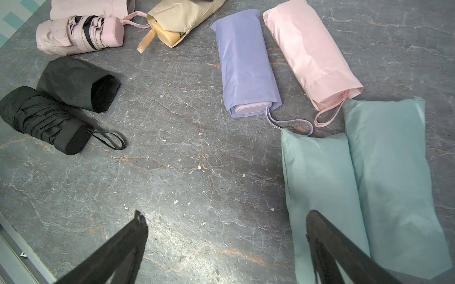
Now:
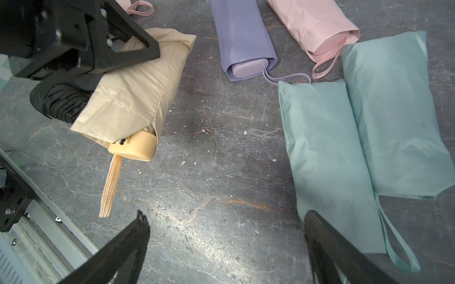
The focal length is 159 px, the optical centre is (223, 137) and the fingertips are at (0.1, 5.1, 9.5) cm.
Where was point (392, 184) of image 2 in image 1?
[390, 259]
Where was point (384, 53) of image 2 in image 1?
[387, 118]
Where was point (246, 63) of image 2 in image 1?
[250, 104]
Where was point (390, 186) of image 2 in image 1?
[389, 262]
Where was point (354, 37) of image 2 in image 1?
[357, 90]
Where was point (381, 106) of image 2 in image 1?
[382, 173]
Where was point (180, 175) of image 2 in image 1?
[172, 216]
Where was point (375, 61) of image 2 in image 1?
[378, 124]
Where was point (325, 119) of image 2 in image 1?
[328, 180]
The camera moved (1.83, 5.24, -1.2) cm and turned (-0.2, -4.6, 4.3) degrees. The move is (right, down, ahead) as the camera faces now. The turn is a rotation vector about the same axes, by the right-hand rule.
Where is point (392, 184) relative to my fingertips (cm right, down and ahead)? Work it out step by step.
Same point in image 1: (390, 259)
Lens distortion: small
Without the rotation = (390, 259) rotated by (0.2, 4.6, -4.3) degrees = (429, 255)
Disparity in y = 255 - 184 = 71 px
Pixels from centre = 255 - 137 = 118 px
Depth = (focal length × move down - pixels from centre × move ahead) / disparity = (159 × 5.24 - 118 × (-1.2)) / 71 = (833.16 - (-141.6)) / 71 = 974.76 / 71 = 13.7 cm
Right of the camera ≈ 14.5 cm
Down from the camera ≈ 3.8 cm
Offset = (right, down, depth) - fingertips = (14.5, 3.8, 13.7) - (0.1, 5.1, 9.5) = (14.4, -1.3, 4.2) cm
Between the fingers? no
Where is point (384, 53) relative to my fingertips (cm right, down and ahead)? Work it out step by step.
Same point in image 1: (387, 118)
Lens distortion: small, but non-square pixels can throw off triangulation
Estimated depth ≈ 17.6 cm
Right of the camera ≈ 17.9 cm
Down from the camera ≈ -8.7 cm
Offset = (right, down, depth) - fingertips = (17.9, -8.7, 17.6) - (0.1, 5.1, 9.5) = (17.8, -13.8, 8.1) cm
Between the fingers? no
